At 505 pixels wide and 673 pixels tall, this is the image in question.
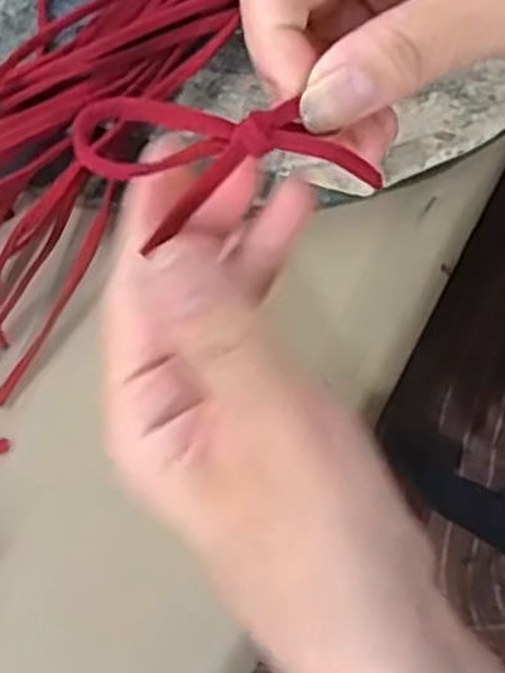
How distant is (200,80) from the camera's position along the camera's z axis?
0.322m

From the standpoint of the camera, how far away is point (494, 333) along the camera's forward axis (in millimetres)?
404

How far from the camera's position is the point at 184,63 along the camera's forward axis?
315 millimetres

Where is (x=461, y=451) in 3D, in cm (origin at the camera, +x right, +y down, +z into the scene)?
(8.6, 4.5, 37.9)

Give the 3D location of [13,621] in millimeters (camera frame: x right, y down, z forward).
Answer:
(-82, 95, 316)

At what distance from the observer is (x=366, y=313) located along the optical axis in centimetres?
32.3

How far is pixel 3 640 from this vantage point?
1.032 feet

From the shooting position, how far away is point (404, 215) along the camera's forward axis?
1.088 ft

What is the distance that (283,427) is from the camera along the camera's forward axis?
0.642 feet

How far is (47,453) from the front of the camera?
0.325 m

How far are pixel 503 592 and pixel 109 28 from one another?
265mm

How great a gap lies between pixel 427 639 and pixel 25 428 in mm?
169

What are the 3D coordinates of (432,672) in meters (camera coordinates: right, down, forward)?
(0.040, 0.073, 0.211)

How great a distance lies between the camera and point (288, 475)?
19.6 centimetres
